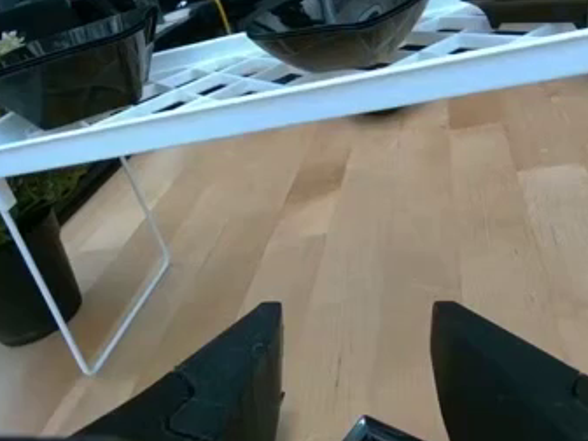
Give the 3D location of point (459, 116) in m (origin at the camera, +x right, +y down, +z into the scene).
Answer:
(0.162, -0.102, 0.555)

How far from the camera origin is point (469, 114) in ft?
1.812

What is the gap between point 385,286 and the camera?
0.357 metres

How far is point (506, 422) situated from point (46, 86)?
26.8cm

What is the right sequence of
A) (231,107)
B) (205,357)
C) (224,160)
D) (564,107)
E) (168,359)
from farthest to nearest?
1. (224,160)
2. (564,107)
3. (168,359)
4. (231,107)
5. (205,357)

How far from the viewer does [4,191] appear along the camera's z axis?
289 millimetres

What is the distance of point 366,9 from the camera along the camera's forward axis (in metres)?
0.267

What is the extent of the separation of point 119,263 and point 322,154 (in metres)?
0.218

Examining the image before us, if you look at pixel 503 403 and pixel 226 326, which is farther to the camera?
pixel 226 326

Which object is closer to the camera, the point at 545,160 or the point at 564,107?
the point at 545,160

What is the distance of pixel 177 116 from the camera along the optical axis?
24.5cm

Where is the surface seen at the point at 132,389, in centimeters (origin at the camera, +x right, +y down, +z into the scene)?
(-9.5, 9.9, 33.2)

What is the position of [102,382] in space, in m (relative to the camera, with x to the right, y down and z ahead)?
(-0.117, 0.099, 0.345)

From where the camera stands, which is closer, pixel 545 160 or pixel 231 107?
pixel 231 107

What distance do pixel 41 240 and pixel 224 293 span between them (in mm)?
125

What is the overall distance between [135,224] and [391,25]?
36.4 centimetres

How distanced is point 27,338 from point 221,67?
236 millimetres

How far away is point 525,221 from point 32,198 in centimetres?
32.1

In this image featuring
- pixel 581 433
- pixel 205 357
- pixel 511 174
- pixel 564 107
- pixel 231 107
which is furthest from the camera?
pixel 564 107

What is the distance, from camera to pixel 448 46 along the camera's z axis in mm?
247

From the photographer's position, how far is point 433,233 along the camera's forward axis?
39.2cm

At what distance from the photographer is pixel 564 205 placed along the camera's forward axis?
379 mm

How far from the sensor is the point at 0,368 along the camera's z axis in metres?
0.384
